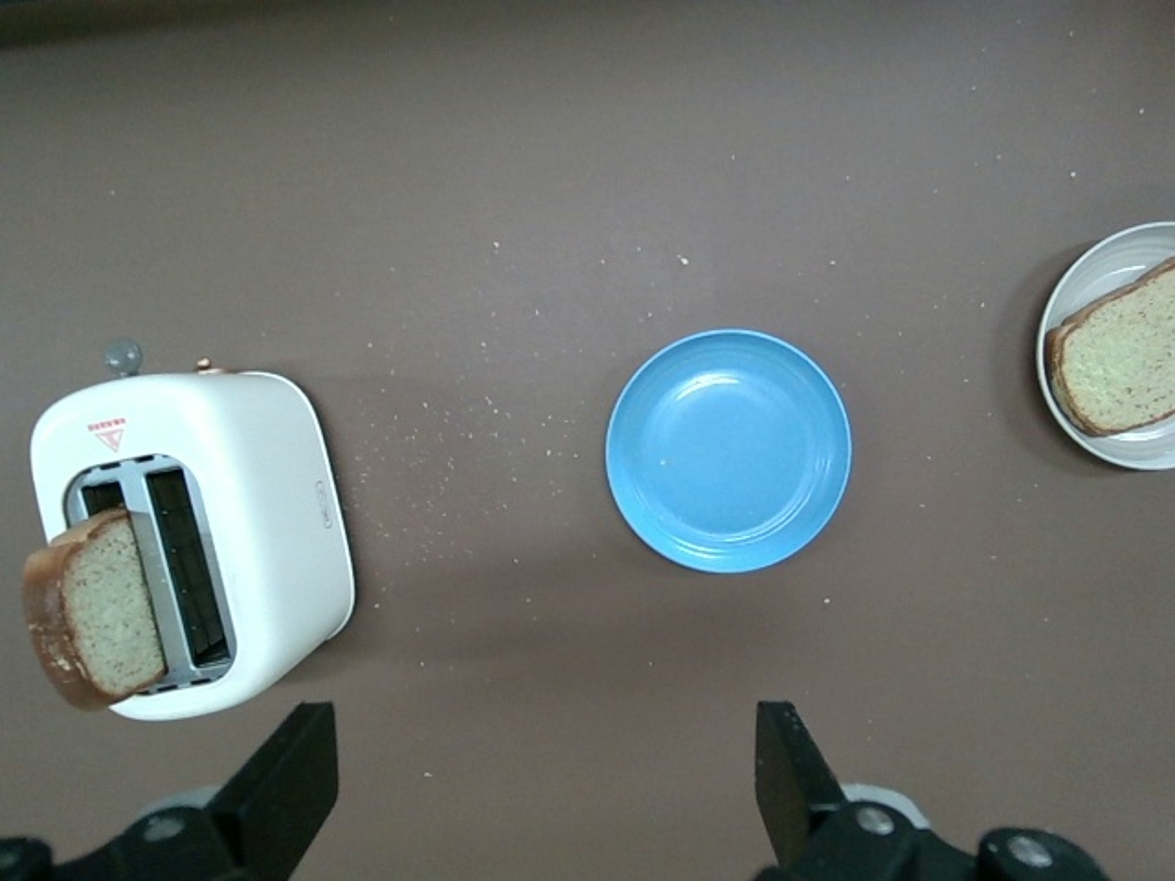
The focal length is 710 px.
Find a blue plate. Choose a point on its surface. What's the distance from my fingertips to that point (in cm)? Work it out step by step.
Where the fingertips would meet: pixel (549, 717), depth ~ 16.4 cm
Blue plate: pixel (727, 430), depth ~ 58.8 cm
Forward = object depth - fingertip depth = 58.8 - 16.4 = 42.4 cm
Right of the fingertips ~ 12.1 cm
Down from the fingertips ~ -7.7 cm
Total distance = sqrt(forward**2 + right**2 + down**2) = sqrt(42.4**2 + 12.1**2 + (-7.7)**2) = 44.8 cm
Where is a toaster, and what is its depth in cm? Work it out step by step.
Location: (213, 459)
Opposite edges: (156, 375), (238, 702)
Size in pixels = sqrt((238 - 156)**2 + (702 - 375)**2) = 337 px
True size ~ 21.3 cm
Depth = focal length * true size / size in pixels = 710 * 21.3 / 337 = 44.9 cm
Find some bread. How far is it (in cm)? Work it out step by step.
Location: (87, 597)
Opposite edges: (68, 530), (111, 701)
Size in pixels = sqrt((111 - 68)**2 + (701 - 530)**2) = 176 px
True size ~ 10.1 cm
Depth = focal length * true size / size in pixels = 710 * 10.1 / 176 = 40.7 cm
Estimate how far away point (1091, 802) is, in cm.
62.1
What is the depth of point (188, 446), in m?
0.437
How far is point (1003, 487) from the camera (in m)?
0.599
